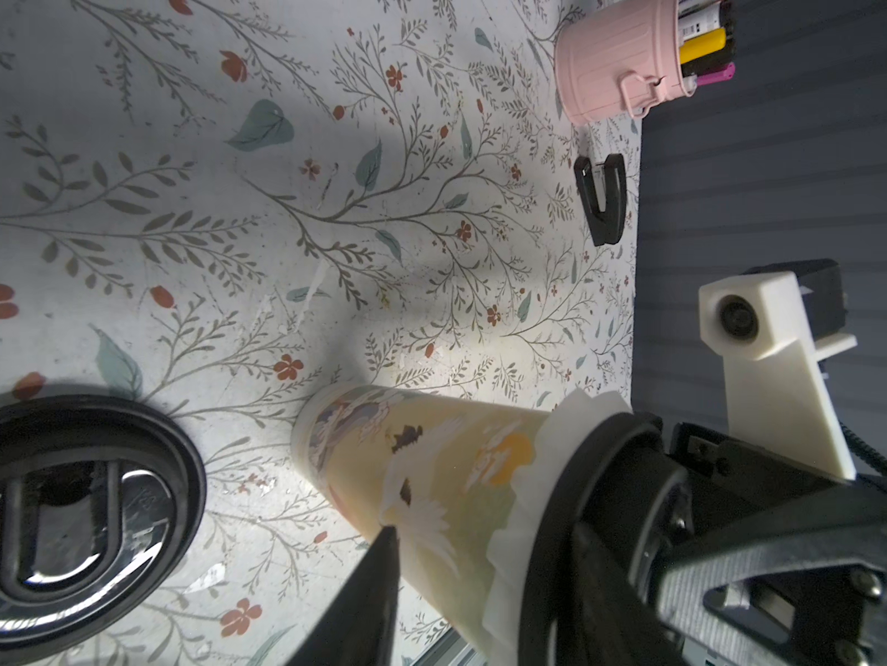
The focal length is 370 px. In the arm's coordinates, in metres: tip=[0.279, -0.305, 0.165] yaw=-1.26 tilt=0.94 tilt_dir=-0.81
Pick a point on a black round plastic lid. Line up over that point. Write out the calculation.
Black round plastic lid: at (76, 475)
Going straight down, the gripper lands at: (250, 417)
Error right in the picture ≈ -0.062 m
Error up in the picture ≈ 0.000 m
Picture right, in the arm's axes = (cos(yaw), sin(yaw)) = (cos(-1.26), sin(-1.26)) = (0.306, -0.952)
Picture up, in the arm's axes = (-sin(yaw), cos(yaw)) = (0.952, 0.306)
Move = error right × picture right + error up × picture up = -0.062 × (0.306, -0.952) + 0.000 × (0.952, 0.306) = (-0.019, 0.059) m
New position = tip + move = (0.279, -0.305) + (-0.019, 0.059) = (0.260, -0.246) m
Distance to move = √((-0.019)² + 0.059²) = 0.062 m
Lined up to begin with (within 0.02 m)? 0.062 ≥ 0.02, so no
